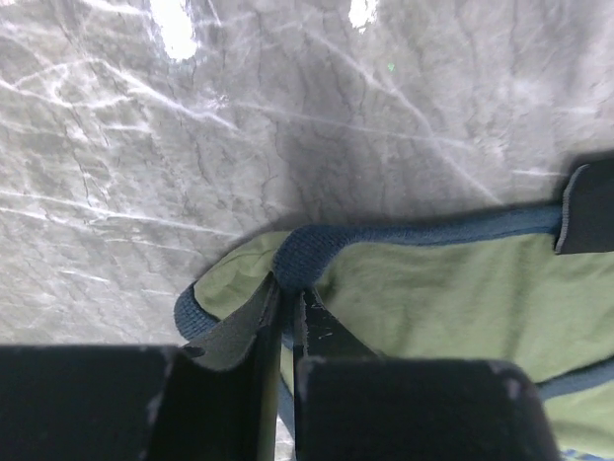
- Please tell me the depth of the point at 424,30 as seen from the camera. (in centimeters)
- About 11.1 centimeters
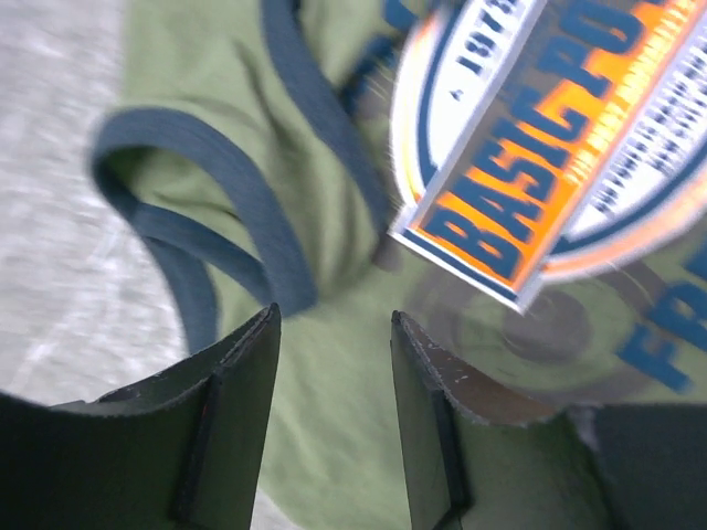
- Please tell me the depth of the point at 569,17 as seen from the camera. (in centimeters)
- About 16.3 centimeters
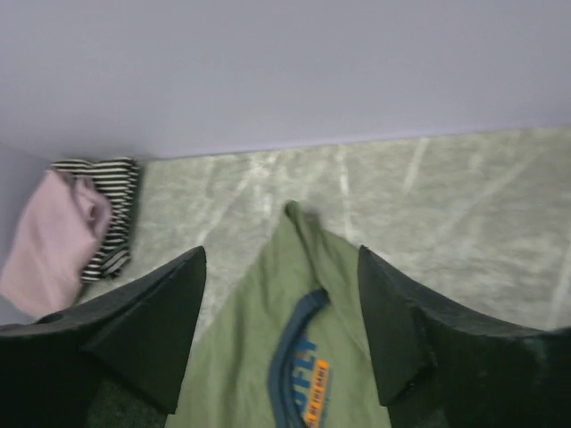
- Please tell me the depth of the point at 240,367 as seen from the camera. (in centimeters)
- About 40.5 centimeters
